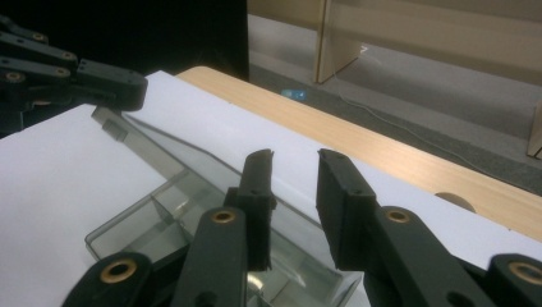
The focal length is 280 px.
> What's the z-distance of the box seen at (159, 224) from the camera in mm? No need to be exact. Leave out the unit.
281
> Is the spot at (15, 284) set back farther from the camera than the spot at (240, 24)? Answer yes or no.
No
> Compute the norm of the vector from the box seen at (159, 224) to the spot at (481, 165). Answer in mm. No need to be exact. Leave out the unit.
1508
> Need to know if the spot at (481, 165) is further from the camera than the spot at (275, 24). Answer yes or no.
No
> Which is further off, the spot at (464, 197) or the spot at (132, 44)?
spot at (132, 44)
